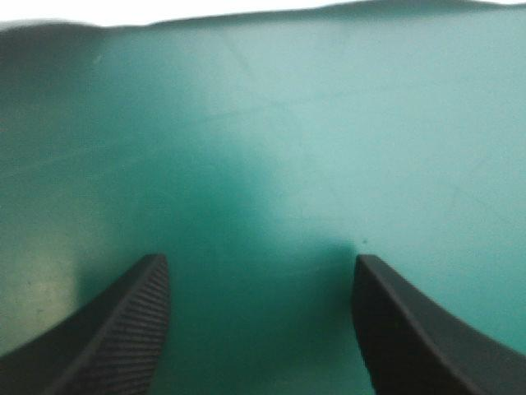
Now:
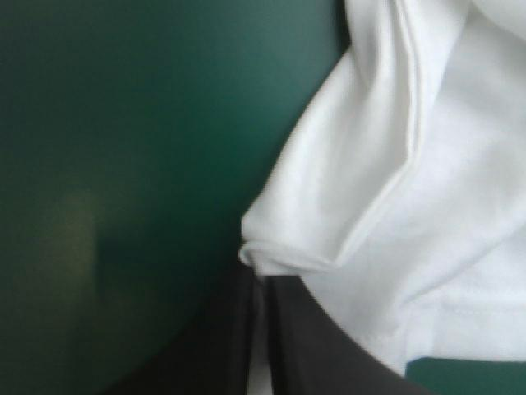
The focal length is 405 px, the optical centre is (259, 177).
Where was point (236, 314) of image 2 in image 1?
on the gripper
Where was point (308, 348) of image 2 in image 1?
on the gripper
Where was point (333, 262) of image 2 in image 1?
out of view
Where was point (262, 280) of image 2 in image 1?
on the gripper
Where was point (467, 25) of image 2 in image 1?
out of view
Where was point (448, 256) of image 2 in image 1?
out of view
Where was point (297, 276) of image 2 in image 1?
on the gripper
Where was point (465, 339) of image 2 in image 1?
out of view
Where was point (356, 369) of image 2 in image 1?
on the gripper
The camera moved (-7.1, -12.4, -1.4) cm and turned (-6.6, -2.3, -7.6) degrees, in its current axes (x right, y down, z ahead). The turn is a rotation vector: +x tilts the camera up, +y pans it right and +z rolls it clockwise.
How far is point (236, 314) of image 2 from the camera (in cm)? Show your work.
Match in image 1: it moves with the camera, so can't triangulate
Estimated depth ≈ 8.3 cm
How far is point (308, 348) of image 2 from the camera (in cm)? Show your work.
Match in image 1: it moves with the camera, so can't triangulate
Estimated depth ≈ 7.2 cm
